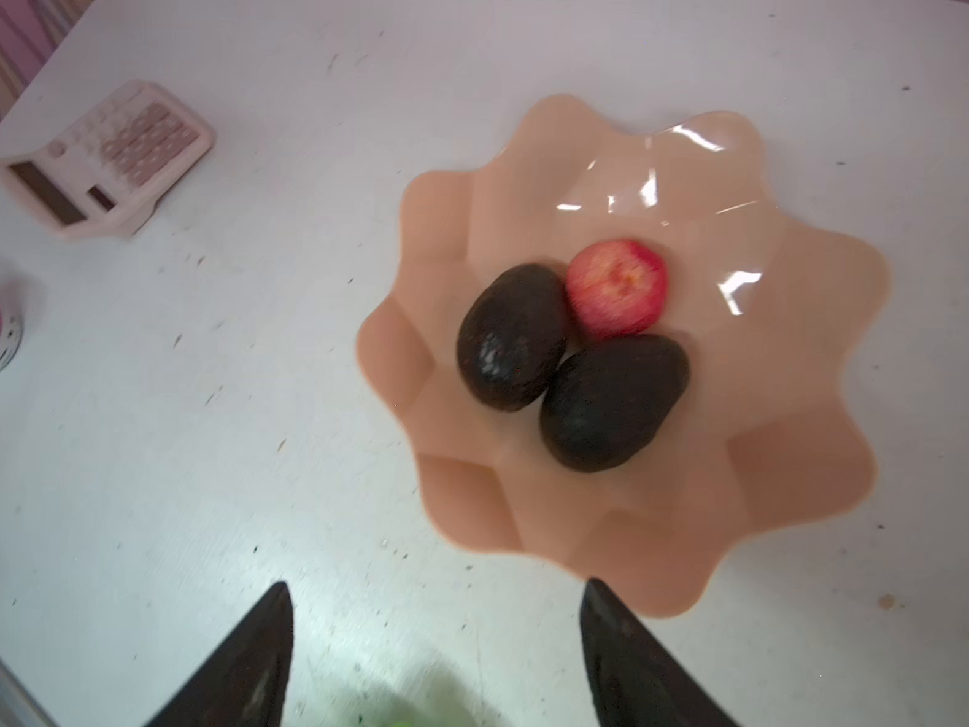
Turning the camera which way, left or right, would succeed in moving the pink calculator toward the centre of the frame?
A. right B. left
B.

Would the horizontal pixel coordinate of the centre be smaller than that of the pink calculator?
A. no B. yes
A.

